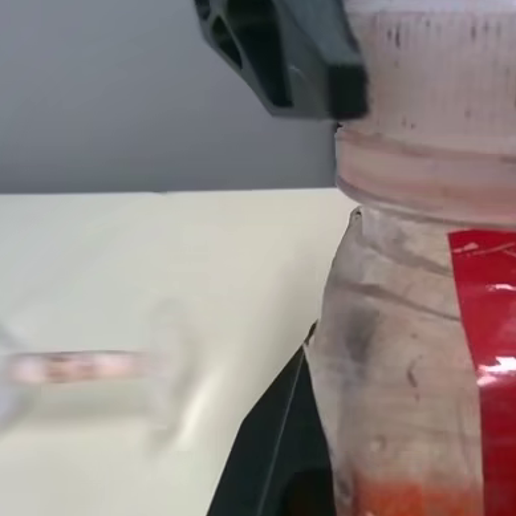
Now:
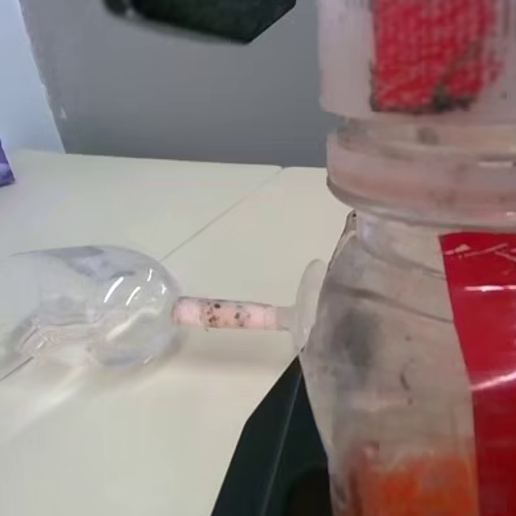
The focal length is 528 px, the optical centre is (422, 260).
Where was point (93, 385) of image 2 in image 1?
out of view
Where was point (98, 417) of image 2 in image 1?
out of view
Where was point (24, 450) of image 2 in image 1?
out of view
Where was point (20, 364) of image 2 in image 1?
out of view
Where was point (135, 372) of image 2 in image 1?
out of view
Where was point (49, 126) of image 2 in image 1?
out of view
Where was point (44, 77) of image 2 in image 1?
out of view
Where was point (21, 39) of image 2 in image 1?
out of view
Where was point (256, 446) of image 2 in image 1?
on the gripper
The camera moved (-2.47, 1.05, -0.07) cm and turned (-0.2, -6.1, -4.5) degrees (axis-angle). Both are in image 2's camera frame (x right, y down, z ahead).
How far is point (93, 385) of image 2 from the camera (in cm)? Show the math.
In image 1: out of view, so can't triangulate
Depth by eye ≈ 28.9 cm
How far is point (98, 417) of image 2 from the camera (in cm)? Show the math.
In image 1: out of view, so can't triangulate
Depth by eye ≈ 26.9 cm
